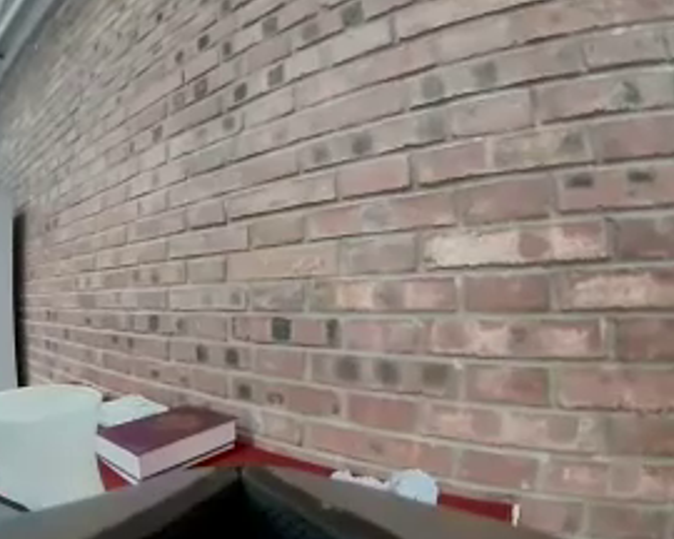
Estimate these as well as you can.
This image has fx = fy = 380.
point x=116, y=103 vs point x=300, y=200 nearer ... point x=300, y=200
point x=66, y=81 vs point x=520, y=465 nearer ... point x=520, y=465
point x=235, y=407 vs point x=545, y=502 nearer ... point x=545, y=502
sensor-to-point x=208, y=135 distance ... 0.734 m
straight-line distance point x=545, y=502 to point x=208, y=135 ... 0.851 m
